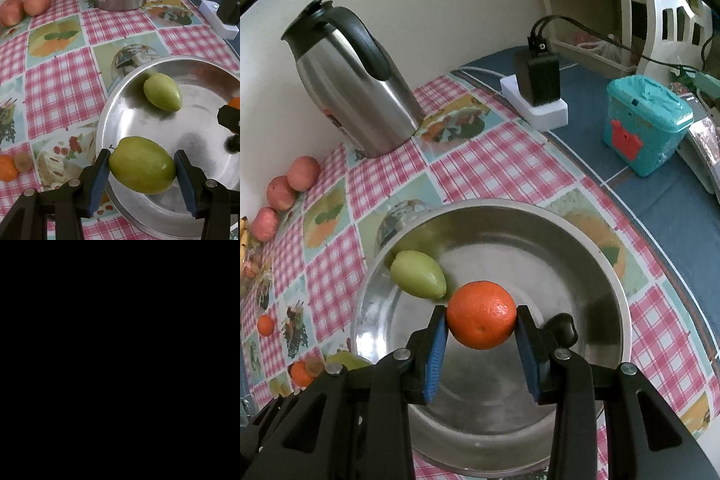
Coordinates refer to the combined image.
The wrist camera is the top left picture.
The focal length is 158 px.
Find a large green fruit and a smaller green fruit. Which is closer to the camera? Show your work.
Large green fruit: pixel (142, 169), depth ~ 9.1 cm
Smaller green fruit: pixel (162, 92), depth ~ 17.4 cm
Depths: 9.1 < 17.4
Closer: large green fruit
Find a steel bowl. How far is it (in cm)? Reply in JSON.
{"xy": [189, 64], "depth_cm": 19.9}
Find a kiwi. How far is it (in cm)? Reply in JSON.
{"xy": [23, 161], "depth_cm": 14.1}
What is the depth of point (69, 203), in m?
0.057
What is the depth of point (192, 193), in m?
0.068
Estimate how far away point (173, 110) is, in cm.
18.5
